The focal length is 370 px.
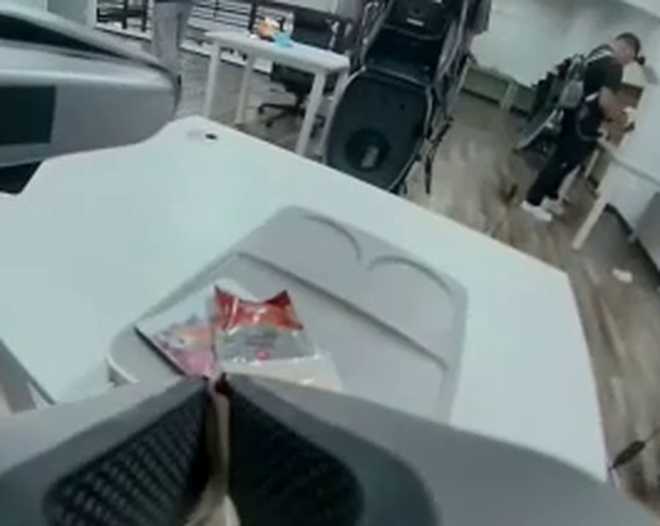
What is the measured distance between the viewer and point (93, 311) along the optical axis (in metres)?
0.290

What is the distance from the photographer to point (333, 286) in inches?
11.67

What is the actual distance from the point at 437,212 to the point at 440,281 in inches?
93.65

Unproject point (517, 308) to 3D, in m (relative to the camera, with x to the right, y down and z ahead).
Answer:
(0.257, 0.067, 0.524)

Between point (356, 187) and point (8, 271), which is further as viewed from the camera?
point (356, 187)

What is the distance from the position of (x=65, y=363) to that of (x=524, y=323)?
1.725ft

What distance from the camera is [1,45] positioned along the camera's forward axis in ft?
0.219

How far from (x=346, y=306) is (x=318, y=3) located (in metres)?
5.616

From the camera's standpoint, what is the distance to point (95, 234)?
36.1 centimetres

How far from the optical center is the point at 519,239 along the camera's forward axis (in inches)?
105.18

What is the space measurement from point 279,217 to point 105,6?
6.216 m

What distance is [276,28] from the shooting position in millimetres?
2131

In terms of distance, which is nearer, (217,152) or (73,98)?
(73,98)

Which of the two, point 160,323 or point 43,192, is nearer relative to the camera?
point 160,323

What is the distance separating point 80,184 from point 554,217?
3676 millimetres

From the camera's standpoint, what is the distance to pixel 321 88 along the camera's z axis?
1.990 m

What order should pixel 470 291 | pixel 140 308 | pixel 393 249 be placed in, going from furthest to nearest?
pixel 470 291 → pixel 393 249 → pixel 140 308

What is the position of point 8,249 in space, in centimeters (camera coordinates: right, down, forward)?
(-32.4, 0.0, 29.3)

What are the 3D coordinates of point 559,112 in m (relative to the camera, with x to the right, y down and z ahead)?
(1.837, -1.059, 2.694)

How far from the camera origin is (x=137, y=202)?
435 millimetres

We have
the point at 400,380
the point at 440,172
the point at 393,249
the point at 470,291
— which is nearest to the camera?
the point at 400,380

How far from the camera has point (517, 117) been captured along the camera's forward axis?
606.3 cm

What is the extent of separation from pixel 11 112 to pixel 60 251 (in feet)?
1.046
